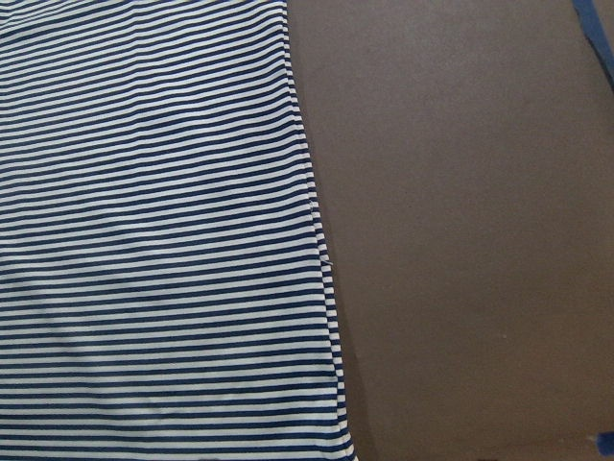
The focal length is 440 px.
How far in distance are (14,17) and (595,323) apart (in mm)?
442

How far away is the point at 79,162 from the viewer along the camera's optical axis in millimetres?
302

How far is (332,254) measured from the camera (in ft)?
0.836

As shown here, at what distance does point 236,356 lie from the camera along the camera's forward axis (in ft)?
0.826

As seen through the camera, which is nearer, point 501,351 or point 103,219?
point 501,351

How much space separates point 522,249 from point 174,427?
0.707 ft

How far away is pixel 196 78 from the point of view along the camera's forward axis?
29.6cm

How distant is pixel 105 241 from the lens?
11.27 inches

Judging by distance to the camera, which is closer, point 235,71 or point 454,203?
point 454,203

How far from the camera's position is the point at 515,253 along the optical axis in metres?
0.233

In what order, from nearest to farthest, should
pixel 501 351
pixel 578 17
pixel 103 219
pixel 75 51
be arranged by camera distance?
pixel 501 351
pixel 578 17
pixel 103 219
pixel 75 51

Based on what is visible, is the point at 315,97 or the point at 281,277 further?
the point at 315,97

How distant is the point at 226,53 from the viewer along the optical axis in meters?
0.296

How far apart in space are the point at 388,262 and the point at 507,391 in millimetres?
87

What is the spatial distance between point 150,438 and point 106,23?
0.281 metres

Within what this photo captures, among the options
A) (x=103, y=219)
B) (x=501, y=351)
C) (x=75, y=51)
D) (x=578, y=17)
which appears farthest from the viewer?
(x=75, y=51)

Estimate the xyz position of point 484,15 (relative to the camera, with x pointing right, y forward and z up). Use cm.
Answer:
(10.3, 26.0, 12.5)

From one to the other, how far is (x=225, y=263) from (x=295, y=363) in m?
0.071

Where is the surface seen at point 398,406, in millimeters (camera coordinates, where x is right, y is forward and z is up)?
(47, 231, -93)

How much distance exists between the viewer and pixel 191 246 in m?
0.272

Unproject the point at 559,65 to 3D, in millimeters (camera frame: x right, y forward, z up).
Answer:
(139, 245, 90)

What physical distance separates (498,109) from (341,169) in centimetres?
9.4

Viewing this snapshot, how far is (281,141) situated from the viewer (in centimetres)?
27.3
